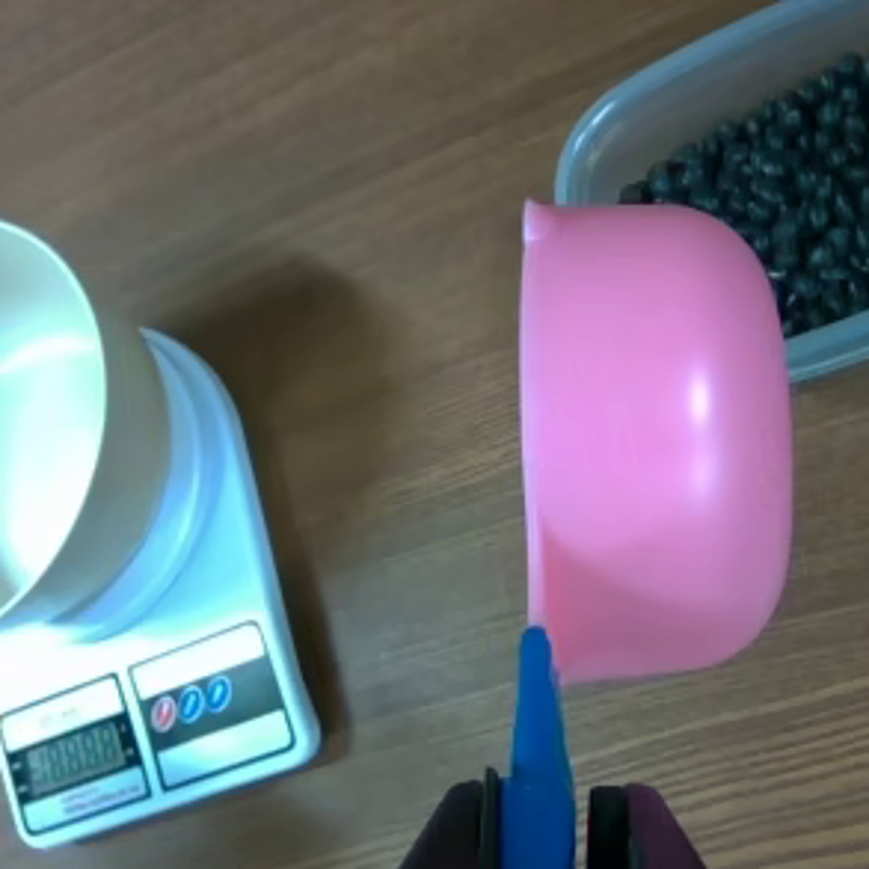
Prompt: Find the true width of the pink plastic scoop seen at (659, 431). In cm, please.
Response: Around 3.3 centimeters across.

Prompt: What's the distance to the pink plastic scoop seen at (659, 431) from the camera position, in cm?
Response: Somewhere near 11.3 centimeters.

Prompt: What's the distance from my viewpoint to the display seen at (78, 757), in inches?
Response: I'd say 16.4 inches.

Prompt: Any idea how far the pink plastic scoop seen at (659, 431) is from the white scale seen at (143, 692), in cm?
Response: Straight line: 36.4 centimeters.

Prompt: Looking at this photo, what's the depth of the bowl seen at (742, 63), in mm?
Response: It's about 330 millimeters away.

